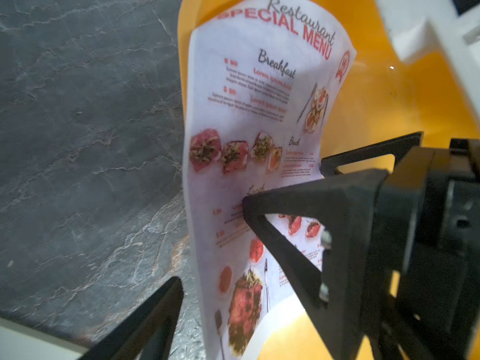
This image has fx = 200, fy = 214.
(1) camera image wise should i go up or down to be aiming at the paper at (272, 54)
Solution: Needs to go up.
(2) Would the paper at (272, 54) remain out ahead of the end effector after it moves 2 inches forward? Reply YES or NO.
Solution: YES.
